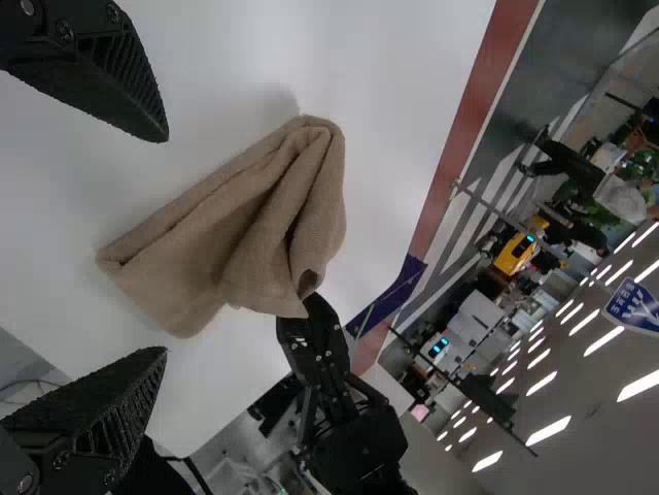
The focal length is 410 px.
<question>quick check: pixel (579, 73) or the towel at (246, 228) closer to cam?</question>
<answer>towel at (246, 228)</answer>
<question>Which sits further from the lens, pixel (620, 128) or pixel (424, 190)?</question>
<answer>pixel (620, 128)</answer>
<question>Is pixel (582, 381) nearer the camera than pixel (592, 238) is?</question>
<answer>Yes</answer>
